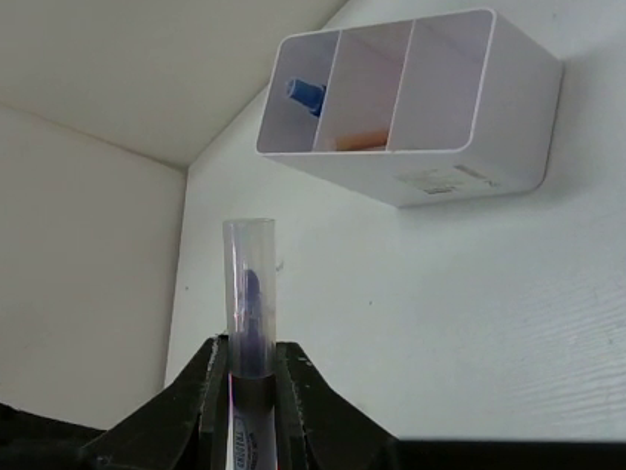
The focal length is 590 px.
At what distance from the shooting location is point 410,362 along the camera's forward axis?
430mm

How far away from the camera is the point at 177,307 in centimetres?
83.2

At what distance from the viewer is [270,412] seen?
0.452 feet

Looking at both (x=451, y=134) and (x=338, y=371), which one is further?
(x=338, y=371)

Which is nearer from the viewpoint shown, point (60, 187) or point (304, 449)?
point (304, 449)

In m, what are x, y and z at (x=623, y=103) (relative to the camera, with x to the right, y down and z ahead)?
(0.178, -0.075, 0.360)

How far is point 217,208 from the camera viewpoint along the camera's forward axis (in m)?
0.816

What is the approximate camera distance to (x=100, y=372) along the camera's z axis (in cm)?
75.1

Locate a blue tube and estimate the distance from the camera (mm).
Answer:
(297, 92), 417 mm

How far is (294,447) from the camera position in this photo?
8.2cm

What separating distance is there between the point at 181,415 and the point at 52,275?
746 mm

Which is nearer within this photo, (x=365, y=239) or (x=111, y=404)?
(x=365, y=239)

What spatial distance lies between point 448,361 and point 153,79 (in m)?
0.562

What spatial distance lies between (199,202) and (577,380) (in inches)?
25.49

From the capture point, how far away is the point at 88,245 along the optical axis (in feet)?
2.649

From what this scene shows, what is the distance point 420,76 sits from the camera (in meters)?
0.393

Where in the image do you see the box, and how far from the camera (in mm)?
[436, 165], 377 mm

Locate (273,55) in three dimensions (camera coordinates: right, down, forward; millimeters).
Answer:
(-51, -226, 752)

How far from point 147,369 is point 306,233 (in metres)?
0.354

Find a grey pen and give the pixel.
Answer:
(248, 275)
